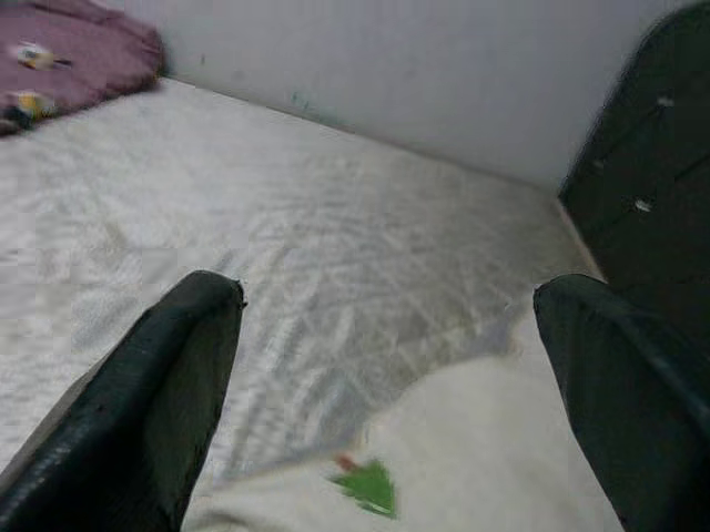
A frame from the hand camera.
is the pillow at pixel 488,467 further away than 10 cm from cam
Yes
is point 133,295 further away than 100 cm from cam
No
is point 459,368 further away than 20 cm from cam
Yes
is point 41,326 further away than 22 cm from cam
Yes
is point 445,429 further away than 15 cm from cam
Yes
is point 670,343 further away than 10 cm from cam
No
